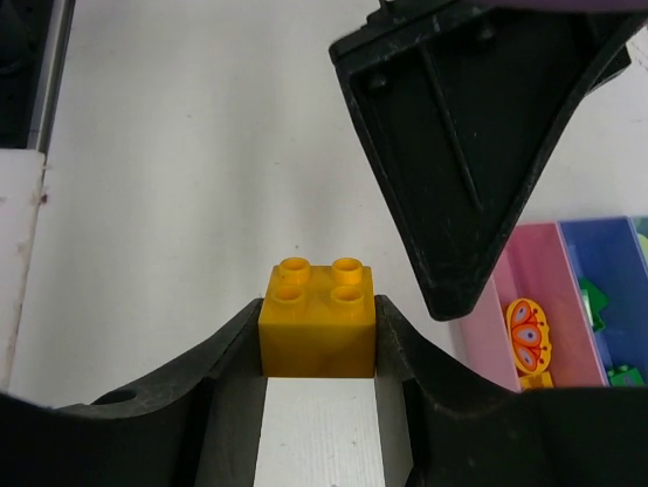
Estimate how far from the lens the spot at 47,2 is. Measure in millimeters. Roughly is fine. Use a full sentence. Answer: Seen from the camera, the spot at 47,2 lies at a depth of 456 mm.
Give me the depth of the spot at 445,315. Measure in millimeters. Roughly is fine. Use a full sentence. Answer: The z-distance from the camera to the spot at 445,315 is 142 mm.
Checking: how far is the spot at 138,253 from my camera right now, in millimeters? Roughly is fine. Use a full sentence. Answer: The depth of the spot at 138,253 is 390 mm.
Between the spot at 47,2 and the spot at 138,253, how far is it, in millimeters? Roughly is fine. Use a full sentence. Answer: The Euclidean distance from the spot at 138,253 to the spot at 47,2 measures 276 mm.
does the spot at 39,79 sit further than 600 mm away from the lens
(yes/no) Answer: no
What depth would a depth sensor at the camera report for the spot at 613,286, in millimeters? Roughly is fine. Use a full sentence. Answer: By my estimate, the spot at 613,286 is 414 mm from the camera.
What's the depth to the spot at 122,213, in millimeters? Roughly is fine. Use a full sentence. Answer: Along the camera's viewing axis, the spot at 122,213 is 399 mm out.
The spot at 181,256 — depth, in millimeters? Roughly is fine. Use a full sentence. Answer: In camera coordinates, the spot at 181,256 has a depth of 395 mm.
